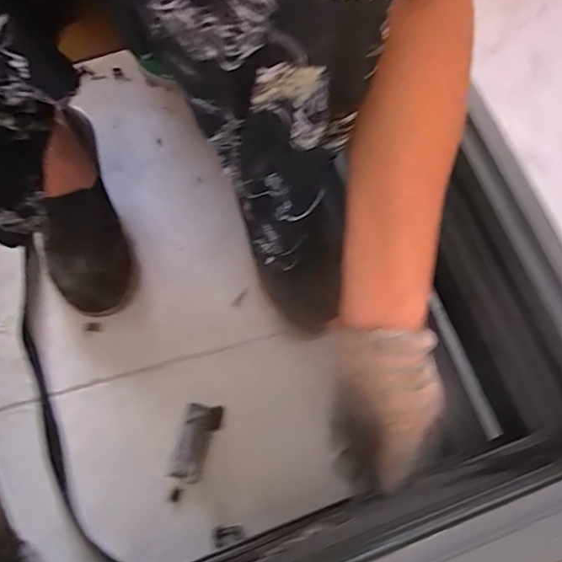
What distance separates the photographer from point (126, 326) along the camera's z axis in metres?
0.555

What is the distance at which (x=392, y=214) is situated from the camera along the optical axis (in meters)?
0.314

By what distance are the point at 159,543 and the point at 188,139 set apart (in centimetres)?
47.0

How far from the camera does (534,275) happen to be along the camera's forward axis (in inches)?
13.23

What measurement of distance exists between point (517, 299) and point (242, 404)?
0.987 feet

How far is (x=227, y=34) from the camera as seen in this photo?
0.623ft

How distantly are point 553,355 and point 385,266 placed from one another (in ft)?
0.474

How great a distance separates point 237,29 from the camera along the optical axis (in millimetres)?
186

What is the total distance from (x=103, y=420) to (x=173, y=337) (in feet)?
0.376

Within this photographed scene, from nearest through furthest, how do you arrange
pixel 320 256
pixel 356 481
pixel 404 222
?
1. pixel 404 222
2. pixel 356 481
3. pixel 320 256

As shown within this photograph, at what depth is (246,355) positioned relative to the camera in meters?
0.538

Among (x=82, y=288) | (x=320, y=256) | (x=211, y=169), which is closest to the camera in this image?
(x=320, y=256)

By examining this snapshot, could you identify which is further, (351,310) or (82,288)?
(82,288)

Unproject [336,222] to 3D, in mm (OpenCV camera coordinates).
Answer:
(54, -56, 461)

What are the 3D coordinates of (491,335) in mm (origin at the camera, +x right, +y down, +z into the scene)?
(172, 45, 385)

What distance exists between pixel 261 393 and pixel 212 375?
0.058 m

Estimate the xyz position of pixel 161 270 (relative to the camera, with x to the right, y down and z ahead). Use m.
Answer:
(-0.144, -0.012, 0.583)

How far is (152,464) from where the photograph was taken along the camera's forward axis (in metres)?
0.506

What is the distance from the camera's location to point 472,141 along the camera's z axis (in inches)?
14.20

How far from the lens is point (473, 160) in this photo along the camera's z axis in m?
0.361

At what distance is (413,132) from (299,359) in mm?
303

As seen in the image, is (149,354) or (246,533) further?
(149,354)
